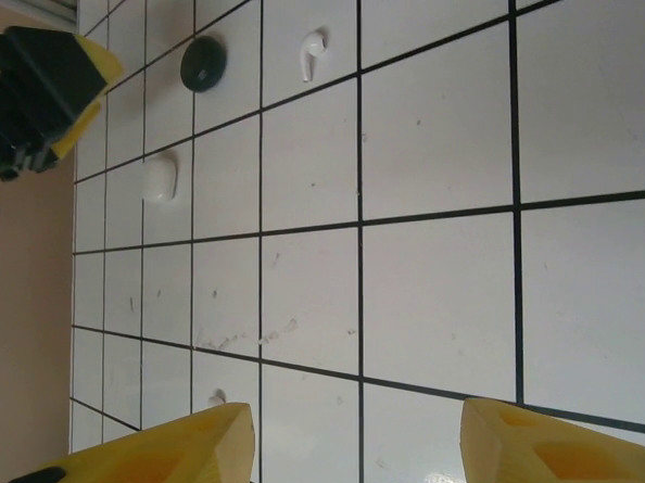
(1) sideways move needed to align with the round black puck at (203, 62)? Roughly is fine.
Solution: Left by 13 centimetres.
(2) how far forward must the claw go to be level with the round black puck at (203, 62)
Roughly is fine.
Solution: 34 centimetres.
